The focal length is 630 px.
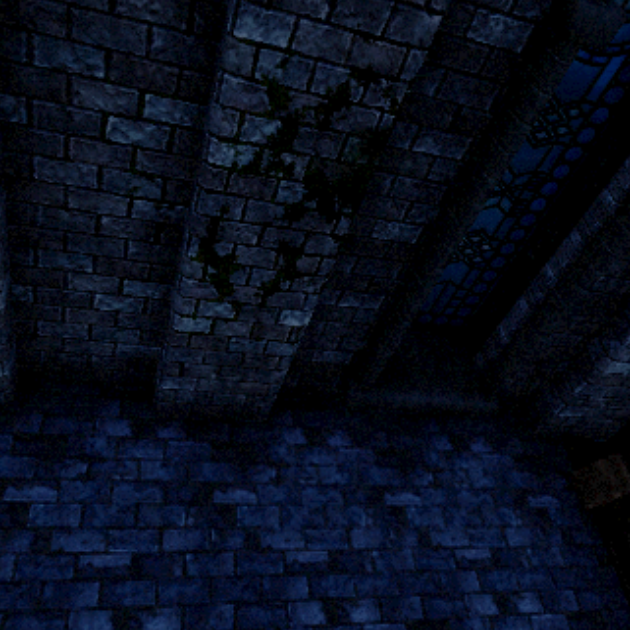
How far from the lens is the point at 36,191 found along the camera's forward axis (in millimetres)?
3917

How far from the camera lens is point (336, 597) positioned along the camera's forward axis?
15.9 ft

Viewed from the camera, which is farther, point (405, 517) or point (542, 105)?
point (405, 517)

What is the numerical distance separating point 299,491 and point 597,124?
3.72m

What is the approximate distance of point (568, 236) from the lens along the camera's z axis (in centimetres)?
486

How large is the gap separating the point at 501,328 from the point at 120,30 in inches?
154

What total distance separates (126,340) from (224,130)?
2.30 metres

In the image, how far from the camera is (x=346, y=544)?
5.15 meters

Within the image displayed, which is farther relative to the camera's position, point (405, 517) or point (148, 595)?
point (405, 517)

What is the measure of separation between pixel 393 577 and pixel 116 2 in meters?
4.45

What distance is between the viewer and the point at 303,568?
16.2 feet

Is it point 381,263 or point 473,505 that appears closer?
point 381,263

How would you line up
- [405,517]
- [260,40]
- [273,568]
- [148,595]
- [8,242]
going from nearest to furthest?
[260,40] < [8,242] < [148,595] < [273,568] < [405,517]

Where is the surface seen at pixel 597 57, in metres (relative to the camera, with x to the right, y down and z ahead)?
(1.88, -1.71, 4.06)

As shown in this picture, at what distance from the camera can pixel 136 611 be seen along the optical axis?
4415 millimetres

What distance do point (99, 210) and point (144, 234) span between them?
32 centimetres

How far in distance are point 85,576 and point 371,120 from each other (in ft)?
11.8

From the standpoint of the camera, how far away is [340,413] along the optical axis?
6002mm

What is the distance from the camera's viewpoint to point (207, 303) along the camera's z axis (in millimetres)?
4410

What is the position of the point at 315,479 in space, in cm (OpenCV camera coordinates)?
(1, 143, 546)

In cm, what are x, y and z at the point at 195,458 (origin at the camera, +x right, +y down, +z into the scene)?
(-98, 119, 528)

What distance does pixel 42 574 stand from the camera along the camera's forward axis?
14.5 ft

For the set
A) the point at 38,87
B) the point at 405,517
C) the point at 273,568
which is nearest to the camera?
the point at 38,87
